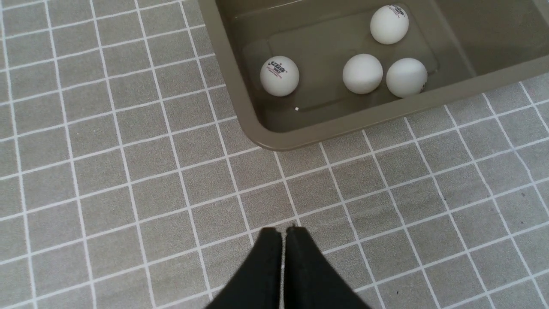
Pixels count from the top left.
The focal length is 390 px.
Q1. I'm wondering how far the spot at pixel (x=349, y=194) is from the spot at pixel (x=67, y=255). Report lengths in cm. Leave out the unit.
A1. 26.5

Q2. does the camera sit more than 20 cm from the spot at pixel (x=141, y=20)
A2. Yep.

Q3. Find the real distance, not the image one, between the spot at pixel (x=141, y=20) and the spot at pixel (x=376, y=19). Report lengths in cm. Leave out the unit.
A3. 26.1

